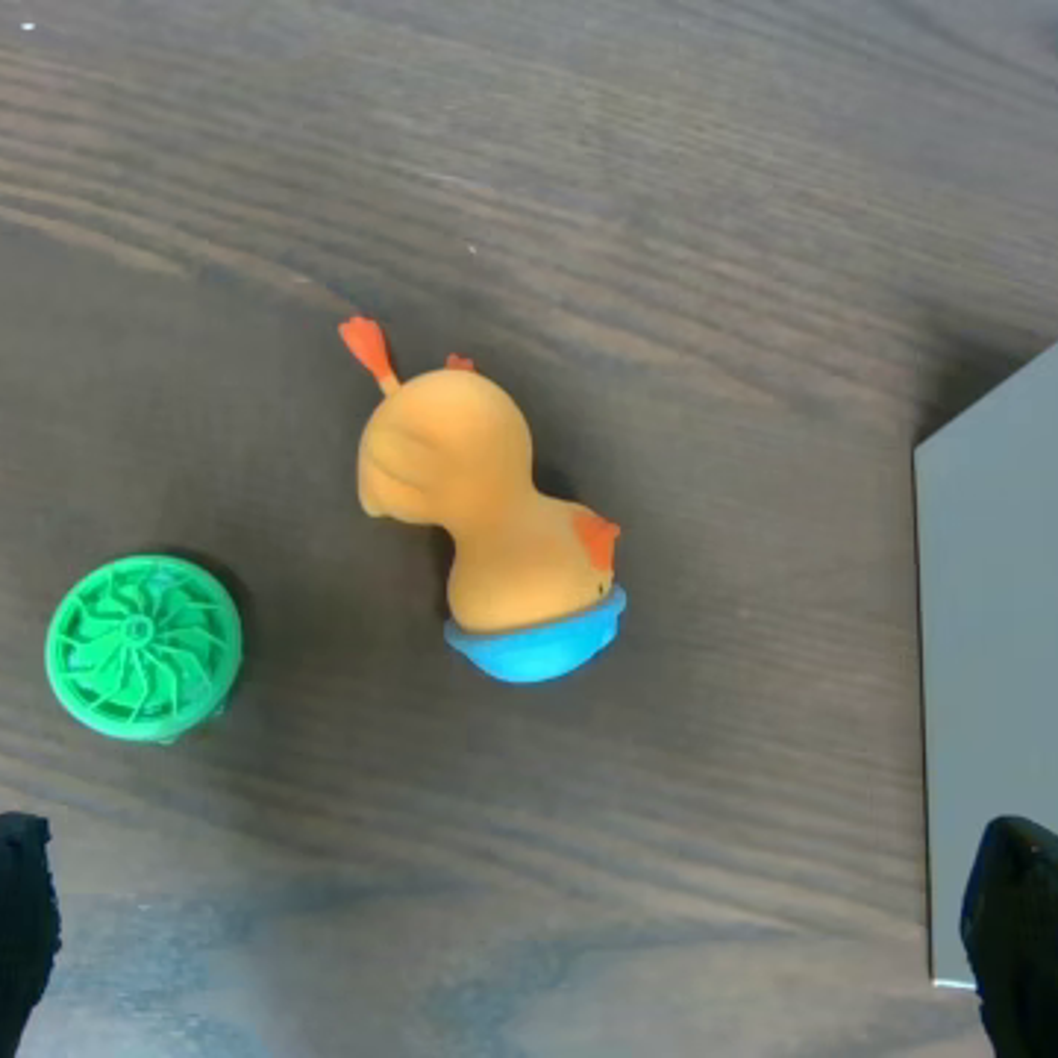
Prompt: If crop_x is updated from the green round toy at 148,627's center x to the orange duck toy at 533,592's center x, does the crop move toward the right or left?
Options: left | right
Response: right

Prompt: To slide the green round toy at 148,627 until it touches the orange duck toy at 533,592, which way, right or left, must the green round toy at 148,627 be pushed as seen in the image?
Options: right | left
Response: right

